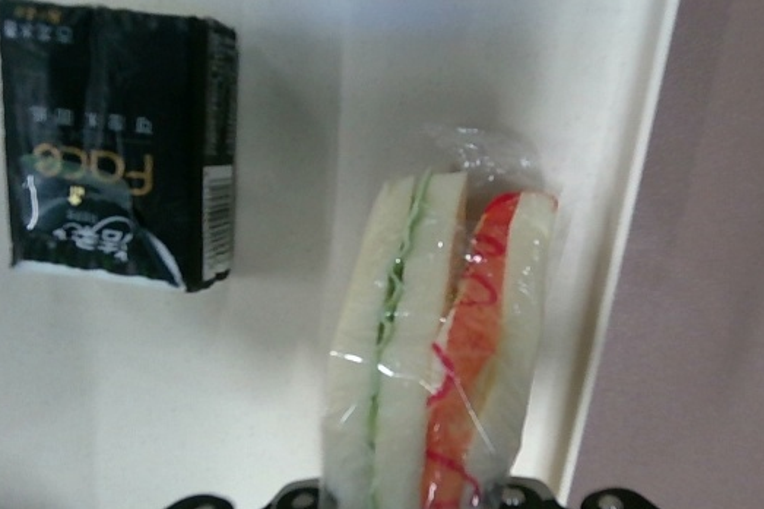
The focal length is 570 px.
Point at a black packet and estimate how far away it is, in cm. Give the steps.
Pixel: (114, 144)
Endpoints: (113, 274), (118, 9)
Size in pixels = sqrt((118 - 113)**2 + (274 - 9)**2) = 265 px
Physical size ~ 6.7 cm
Depth = focal length * physical size / size in pixels = 570 * 6.7 / 265 = 14.4 cm
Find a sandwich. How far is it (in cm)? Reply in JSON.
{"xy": [424, 372], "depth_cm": 11.4}
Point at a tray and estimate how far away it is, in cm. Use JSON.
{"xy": [469, 37], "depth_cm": 16.5}
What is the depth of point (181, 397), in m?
0.189
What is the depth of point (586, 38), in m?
0.164
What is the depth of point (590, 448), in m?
0.193
